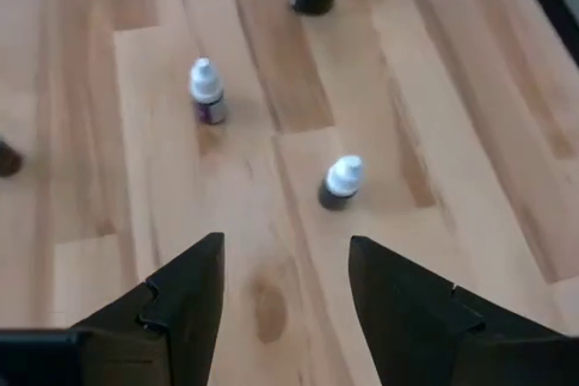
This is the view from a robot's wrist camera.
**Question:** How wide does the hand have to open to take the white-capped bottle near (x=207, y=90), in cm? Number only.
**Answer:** 1.8

